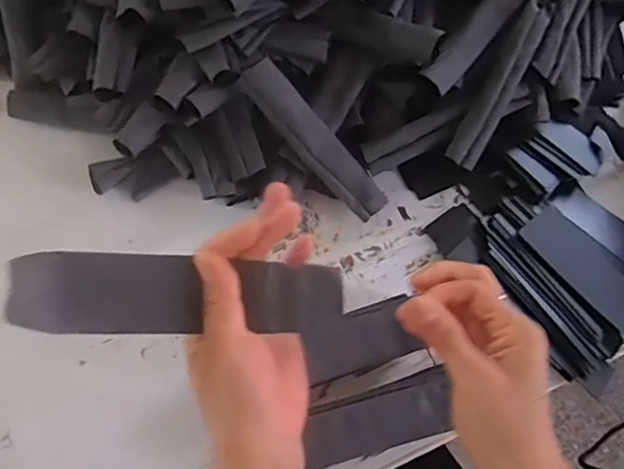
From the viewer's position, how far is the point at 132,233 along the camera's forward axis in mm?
608

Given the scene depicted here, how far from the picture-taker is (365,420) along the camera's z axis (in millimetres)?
511

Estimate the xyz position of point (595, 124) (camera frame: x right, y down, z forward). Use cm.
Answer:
(32.5, -12.6, 67.2)

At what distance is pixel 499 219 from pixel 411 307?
0.285 metres

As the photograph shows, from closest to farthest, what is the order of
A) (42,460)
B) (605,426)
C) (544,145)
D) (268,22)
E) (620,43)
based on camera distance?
1. (42,460)
2. (268,22)
3. (544,145)
4. (620,43)
5. (605,426)

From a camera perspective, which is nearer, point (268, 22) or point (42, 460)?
point (42, 460)

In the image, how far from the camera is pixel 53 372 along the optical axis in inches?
21.58

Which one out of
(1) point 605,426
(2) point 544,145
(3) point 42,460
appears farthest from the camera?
(1) point 605,426

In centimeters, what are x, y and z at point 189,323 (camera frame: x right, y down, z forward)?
(-7.0, 5.1, 33.3)

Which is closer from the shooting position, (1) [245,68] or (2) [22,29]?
(1) [245,68]

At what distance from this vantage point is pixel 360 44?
590mm

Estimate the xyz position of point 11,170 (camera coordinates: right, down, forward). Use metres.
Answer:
(-0.305, -0.065, 0.593)

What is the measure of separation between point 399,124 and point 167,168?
0.805 ft

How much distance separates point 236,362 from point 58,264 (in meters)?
0.109

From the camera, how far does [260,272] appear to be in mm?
344

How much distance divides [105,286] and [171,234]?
0.980 feet

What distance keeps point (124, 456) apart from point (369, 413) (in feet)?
0.732

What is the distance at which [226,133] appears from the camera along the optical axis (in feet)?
1.928

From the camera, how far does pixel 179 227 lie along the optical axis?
61.6 centimetres

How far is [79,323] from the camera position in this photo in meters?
0.313

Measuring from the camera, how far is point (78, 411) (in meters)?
0.539

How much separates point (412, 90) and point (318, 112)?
96mm

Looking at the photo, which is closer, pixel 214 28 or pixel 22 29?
pixel 214 28
